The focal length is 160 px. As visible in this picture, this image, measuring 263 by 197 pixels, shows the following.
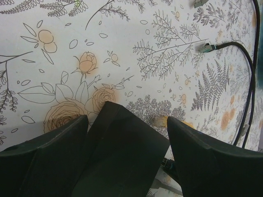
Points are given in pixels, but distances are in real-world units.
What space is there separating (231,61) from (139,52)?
0.27 m

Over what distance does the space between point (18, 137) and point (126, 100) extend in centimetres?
10.6

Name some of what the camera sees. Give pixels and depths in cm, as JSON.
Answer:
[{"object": "flat matte-black rectangular switch", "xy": [123, 157], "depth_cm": 15.4}]

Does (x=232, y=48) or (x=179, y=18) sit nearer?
(x=179, y=18)

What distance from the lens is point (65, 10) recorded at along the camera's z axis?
128 mm

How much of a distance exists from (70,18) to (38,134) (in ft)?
0.32

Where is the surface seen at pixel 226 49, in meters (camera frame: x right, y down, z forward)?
(0.199, -0.101, 0.322)

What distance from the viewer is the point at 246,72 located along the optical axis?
0.41 meters

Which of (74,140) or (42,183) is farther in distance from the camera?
(74,140)

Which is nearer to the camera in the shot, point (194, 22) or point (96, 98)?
point (96, 98)

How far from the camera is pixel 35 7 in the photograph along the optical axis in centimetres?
11.5

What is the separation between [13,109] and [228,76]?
1.261 ft

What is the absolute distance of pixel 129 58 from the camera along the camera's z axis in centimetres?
17.4

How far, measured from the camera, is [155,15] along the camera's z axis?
0.619ft

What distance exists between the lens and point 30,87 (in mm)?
121

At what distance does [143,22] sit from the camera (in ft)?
0.58

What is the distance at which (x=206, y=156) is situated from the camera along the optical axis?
0.07m

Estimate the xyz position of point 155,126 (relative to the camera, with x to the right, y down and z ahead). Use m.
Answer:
(0.038, 0.036, 0.219)
